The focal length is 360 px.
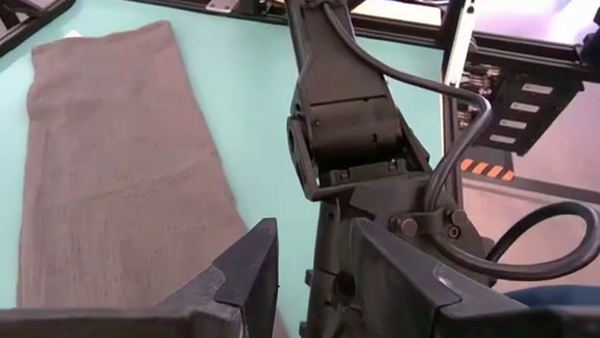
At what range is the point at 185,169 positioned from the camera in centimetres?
47.1

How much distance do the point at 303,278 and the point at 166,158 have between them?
0.814 feet

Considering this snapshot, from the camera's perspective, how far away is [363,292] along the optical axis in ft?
0.310

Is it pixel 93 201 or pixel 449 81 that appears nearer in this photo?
pixel 93 201

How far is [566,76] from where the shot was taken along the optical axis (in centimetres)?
65.9

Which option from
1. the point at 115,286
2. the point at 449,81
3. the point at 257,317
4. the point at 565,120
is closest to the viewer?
the point at 257,317

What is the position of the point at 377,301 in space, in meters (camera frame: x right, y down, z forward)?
(0.018, 0.031, 0.085)

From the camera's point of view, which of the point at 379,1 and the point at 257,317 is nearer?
the point at 257,317

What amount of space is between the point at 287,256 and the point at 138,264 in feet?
0.532

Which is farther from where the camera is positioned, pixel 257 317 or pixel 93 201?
pixel 93 201

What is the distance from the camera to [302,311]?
0.358 metres

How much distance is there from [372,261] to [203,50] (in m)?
0.661

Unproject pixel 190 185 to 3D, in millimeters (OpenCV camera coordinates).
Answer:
(-141, 21, 456)

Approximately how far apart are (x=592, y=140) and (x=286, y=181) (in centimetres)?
180.7

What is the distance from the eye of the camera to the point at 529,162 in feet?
5.120

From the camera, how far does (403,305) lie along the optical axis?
0.071 metres

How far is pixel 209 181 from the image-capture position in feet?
1.508

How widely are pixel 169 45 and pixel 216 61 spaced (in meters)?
0.090

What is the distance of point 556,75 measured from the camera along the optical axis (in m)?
0.660

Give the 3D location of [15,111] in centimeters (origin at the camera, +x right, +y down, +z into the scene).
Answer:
(-44.4, -8.9, 53.2)

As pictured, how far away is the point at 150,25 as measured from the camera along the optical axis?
2.203 ft

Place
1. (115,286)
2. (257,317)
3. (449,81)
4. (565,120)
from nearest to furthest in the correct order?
(257,317)
(115,286)
(449,81)
(565,120)

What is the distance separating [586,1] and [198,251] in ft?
10.281
